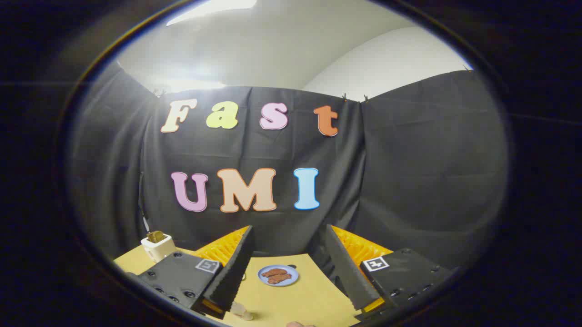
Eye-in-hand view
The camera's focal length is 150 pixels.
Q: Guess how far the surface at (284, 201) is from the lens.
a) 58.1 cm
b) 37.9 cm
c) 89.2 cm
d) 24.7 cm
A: c
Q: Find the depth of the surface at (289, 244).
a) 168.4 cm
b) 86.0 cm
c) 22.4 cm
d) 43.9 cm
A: b
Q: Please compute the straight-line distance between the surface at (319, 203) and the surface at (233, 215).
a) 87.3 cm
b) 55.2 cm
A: b
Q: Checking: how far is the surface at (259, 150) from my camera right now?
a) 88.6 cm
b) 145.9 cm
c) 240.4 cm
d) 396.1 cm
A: a
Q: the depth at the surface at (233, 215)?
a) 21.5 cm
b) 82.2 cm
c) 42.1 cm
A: b
